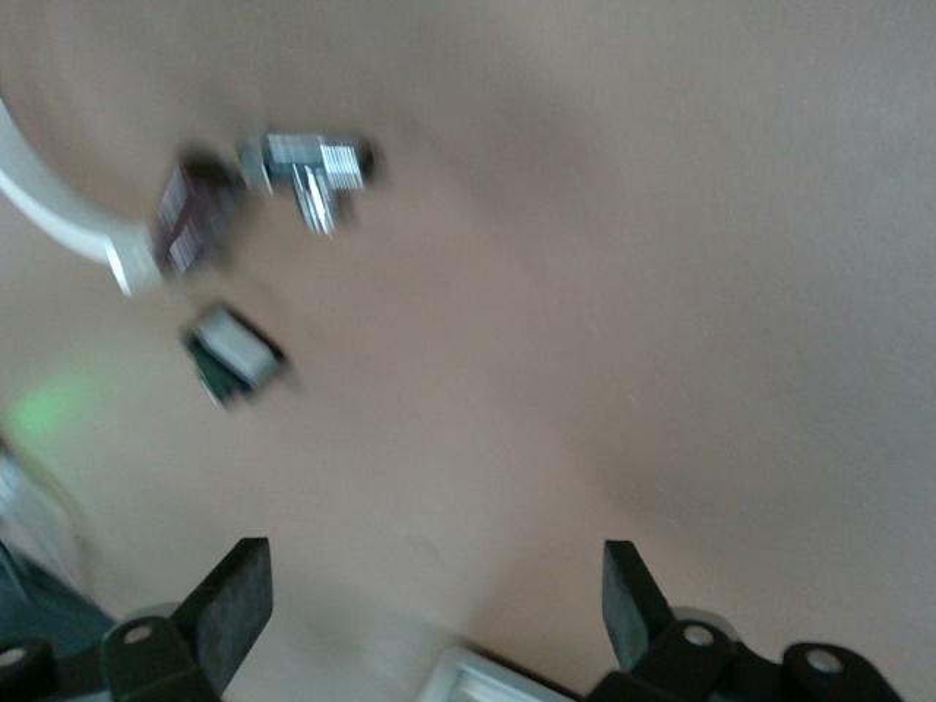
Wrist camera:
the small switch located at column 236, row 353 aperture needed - 5.6 centimetres.
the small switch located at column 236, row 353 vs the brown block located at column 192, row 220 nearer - The brown block.
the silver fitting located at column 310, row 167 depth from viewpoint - 24.1 centimetres.
